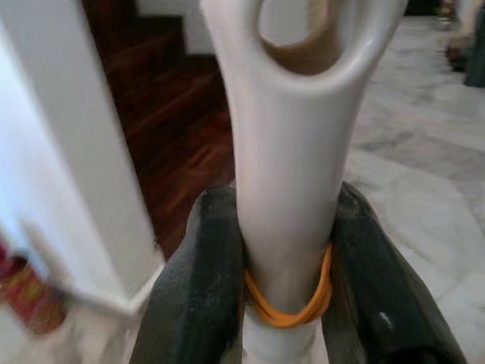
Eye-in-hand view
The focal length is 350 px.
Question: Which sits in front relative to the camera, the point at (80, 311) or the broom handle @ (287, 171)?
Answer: The broom handle @ (287, 171)

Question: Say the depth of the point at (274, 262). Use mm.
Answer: Around 71 mm

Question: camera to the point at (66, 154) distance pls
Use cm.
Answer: Around 65.6 cm

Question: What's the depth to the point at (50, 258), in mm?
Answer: Around 930 mm

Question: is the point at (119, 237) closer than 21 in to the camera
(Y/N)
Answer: N

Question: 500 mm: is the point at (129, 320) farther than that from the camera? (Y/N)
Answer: Y

